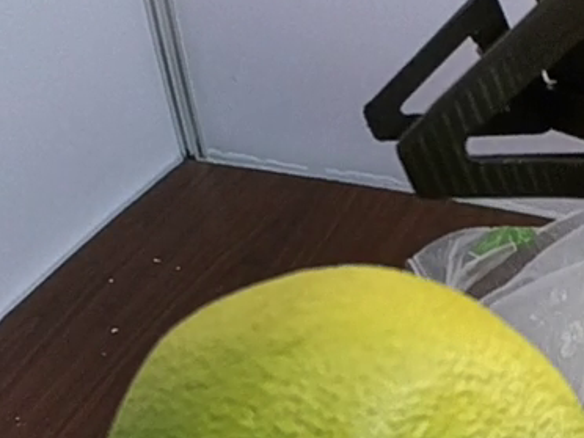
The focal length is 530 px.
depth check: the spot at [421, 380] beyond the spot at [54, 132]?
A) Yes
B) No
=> B
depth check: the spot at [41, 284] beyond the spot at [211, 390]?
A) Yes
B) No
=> A
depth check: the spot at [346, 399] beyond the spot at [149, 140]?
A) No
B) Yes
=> A
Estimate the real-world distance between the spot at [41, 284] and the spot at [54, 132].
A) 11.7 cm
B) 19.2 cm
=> B
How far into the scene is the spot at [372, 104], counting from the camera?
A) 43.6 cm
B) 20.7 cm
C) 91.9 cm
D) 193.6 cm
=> B
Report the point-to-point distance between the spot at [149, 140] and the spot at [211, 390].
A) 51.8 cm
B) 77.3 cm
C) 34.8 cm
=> B
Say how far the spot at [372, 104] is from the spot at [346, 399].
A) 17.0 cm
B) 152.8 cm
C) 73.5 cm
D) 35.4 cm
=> A
